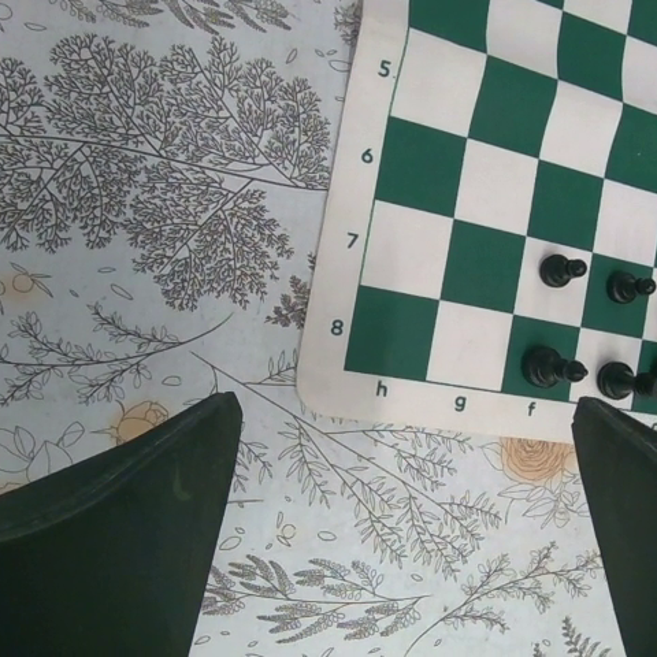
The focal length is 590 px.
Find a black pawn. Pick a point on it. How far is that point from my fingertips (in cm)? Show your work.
Where the fingertips would meet: at (409, 409), depth ≈ 14.9 cm
Black pawn: at (561, 270), depth ≈ 27.6 cm
Forward = object depth − fingertip depth = 27.6 − 14.9 = 12.7 cm
Right of the fingertips ≈ 7.0 cm
Down from the fingertips ≈ -4.9 cm
Straight-line distance = √(forward² + right² + down²) = √(12.7² + 7.0² + (-4.9)²) = 15.3 cm
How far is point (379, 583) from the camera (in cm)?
26.0
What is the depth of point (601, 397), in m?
0.29
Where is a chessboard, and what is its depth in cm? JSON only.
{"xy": [613, 184], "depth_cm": 29.0}
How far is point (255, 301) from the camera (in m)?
0.24
